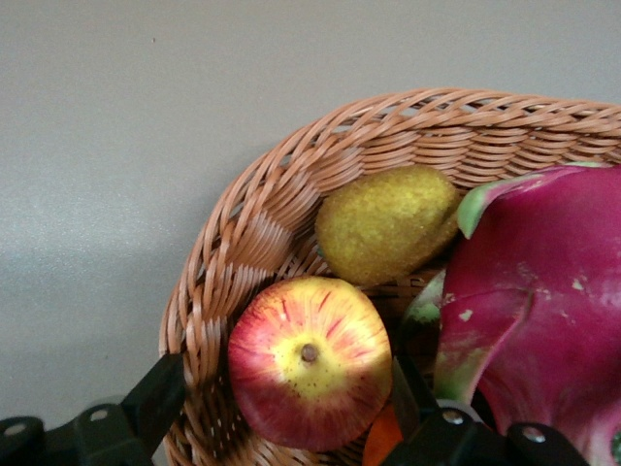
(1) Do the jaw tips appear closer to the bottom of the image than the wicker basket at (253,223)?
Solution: yes
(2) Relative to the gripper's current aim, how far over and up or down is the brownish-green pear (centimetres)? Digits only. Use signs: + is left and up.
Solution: -4.1, 6.9
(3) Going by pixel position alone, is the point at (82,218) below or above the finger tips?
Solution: above
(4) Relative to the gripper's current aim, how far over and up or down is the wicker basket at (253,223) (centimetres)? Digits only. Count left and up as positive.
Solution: 1.4, 6.8
